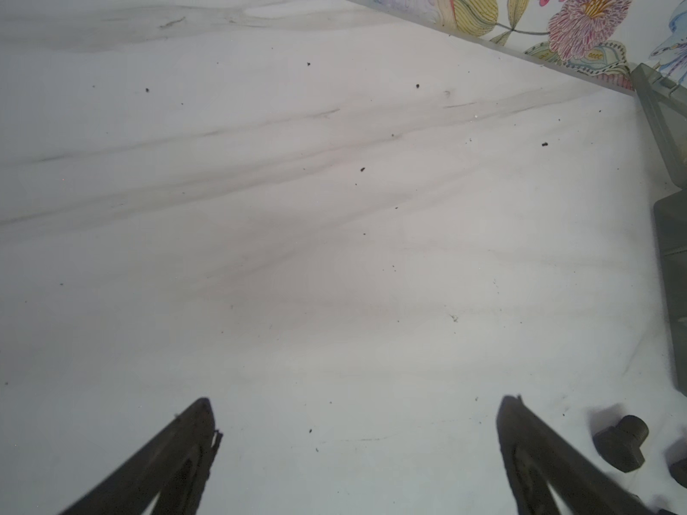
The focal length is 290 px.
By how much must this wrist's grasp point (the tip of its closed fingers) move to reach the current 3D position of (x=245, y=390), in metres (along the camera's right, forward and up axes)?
(-0.059, 0.070, -0.022)

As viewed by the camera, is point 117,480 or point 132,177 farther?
point 132,177

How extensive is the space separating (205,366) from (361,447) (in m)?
0.100

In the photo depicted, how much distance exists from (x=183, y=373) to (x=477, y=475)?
0.188 metres

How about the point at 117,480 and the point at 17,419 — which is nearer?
the point at 117,480

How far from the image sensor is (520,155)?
27.1 centimetres

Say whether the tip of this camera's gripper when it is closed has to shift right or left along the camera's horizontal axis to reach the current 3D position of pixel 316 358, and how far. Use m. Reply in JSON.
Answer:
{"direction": "left", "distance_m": 0.021}

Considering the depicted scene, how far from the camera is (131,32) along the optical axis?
0.208m

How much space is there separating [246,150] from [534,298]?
249mm

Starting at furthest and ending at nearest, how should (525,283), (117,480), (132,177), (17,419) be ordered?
(525,283)
(132,177)
(17,419)
(117,480)

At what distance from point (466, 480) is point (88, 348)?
8.97 inches

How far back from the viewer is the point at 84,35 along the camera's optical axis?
199 millimetres

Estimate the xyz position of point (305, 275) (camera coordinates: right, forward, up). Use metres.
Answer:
(-0.024, 0.192, -0.011)

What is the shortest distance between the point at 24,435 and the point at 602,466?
1.147ft

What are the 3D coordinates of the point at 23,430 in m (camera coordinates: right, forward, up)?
(-0.147, 0.142, -0.075)

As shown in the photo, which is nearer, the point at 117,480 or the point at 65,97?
the point at 117,480

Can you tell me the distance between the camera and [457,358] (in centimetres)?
20.1

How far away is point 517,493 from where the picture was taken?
8.3cm

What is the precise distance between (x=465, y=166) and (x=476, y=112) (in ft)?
0.212

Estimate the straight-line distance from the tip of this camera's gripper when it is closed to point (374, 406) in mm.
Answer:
93

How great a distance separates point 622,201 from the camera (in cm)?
29.1

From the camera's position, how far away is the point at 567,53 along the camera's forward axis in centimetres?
35.4

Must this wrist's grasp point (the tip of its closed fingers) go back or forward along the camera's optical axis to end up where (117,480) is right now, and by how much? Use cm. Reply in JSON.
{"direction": "back", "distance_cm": 2.9}

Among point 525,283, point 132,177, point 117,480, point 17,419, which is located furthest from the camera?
point 525,283

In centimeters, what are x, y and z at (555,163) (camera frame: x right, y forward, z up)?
(21.6, 28.1, 9.0)

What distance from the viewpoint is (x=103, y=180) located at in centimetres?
17.8

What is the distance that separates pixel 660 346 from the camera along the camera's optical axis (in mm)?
250
